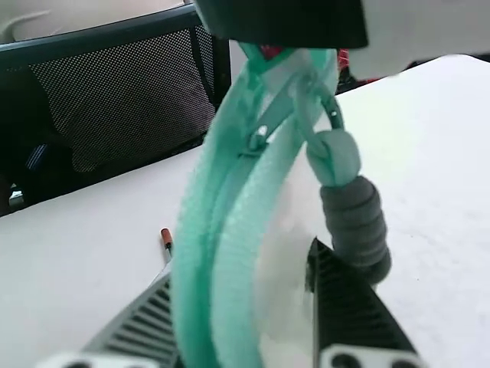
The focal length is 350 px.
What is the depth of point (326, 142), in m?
0.135
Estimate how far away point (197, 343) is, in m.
0.115
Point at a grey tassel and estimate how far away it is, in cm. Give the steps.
Pixel: (355, 221)
Endpoints: (331, 238), (386, 226)
Span in pixels = √((386 − 331)² + (238 − 226)²) = 56 px
Actual span ≈ 2.3 cm
Distance = focal length × actual span / span in pixels = 350 × 2.3 / 56 = 14.4 cm
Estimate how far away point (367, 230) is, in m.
0.144
